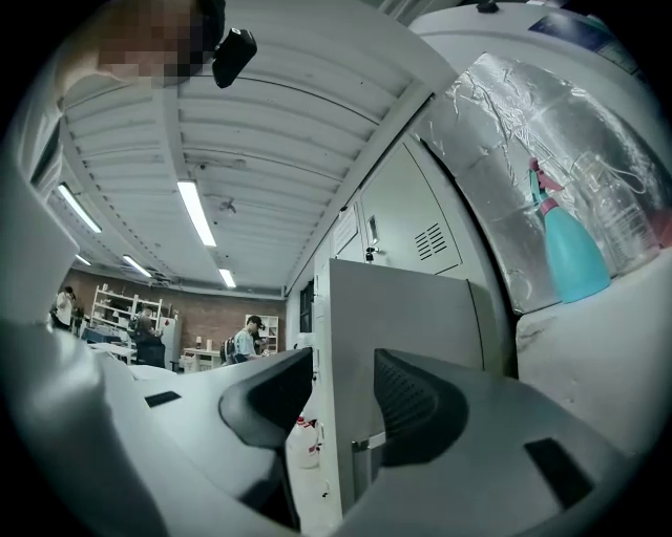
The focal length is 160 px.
How far into the scene is point (238, 231), counting from the camera, in feet?
About 8.2 ft.
Distance from camera: which is greater, point (217, 336) or point (236, 238)?
Point (217, 336).
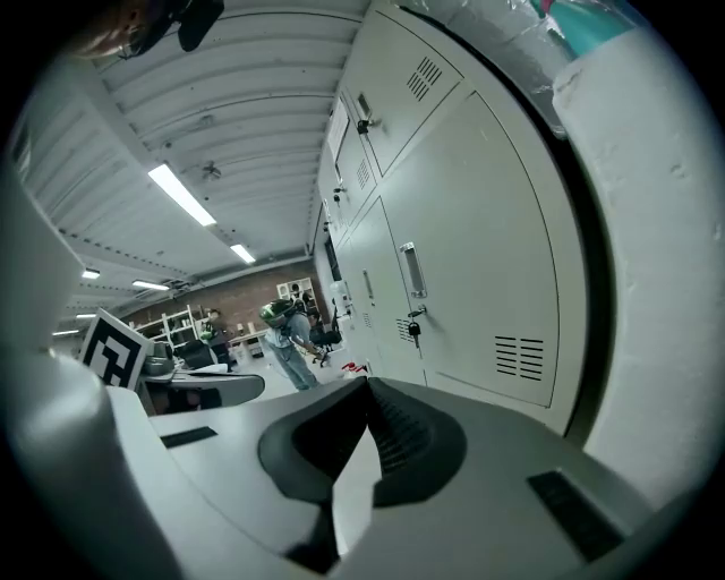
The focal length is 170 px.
How far into the scene is point (325, 238), counting from the camera, in feet?
About 15.5 ft.
Distance from camera: which is greater, point (437, 306) or point (349, 351)?
Point (349, 351).
